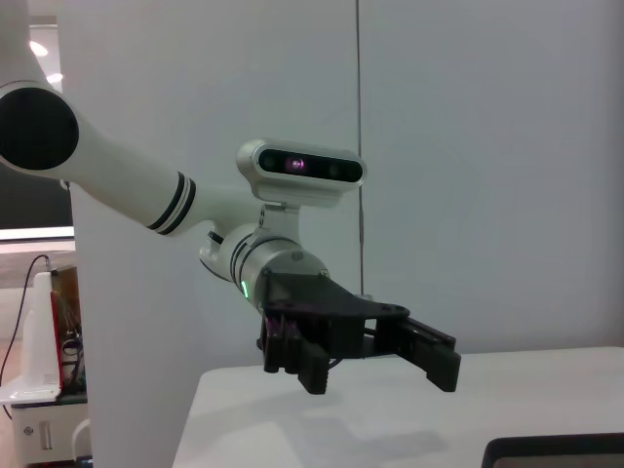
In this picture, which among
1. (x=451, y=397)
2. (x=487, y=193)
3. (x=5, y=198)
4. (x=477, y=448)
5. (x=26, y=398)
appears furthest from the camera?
(x=5, y=198)

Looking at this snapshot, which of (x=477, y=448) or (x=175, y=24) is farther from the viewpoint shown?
(x=175, y=24)

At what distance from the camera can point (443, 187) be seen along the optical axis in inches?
32.26

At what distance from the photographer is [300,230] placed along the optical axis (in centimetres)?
81.7

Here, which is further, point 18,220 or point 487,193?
point 18,220

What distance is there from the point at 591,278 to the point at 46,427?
58.18 inches

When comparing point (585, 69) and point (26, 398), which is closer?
point (585, 69)

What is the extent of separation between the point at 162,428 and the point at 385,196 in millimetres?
456

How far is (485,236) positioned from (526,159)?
120 millimetres

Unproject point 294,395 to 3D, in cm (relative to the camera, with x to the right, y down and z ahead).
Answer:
(-2.8, 19.0, 70.5)

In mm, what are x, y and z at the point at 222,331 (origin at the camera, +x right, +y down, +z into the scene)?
(-135, 135, 833)

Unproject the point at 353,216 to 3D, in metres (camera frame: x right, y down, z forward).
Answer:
(0.049, -0.026, 0.818)

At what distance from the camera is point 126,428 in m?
0.84

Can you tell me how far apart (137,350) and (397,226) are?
401 mm

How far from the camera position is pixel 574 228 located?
2.768ft

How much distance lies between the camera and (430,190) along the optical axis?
2.686 ft

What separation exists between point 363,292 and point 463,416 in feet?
0.82

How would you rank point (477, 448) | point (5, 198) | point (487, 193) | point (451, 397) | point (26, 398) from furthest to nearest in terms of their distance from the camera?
point (5, 198), point (26, 398), point (487, 193), point (451, 397), point (477, 448)

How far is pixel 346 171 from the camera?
467mm

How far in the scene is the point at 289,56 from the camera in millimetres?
777

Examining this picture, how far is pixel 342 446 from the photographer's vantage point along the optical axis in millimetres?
566

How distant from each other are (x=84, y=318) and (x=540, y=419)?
590mm

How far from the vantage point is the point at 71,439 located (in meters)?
1.67
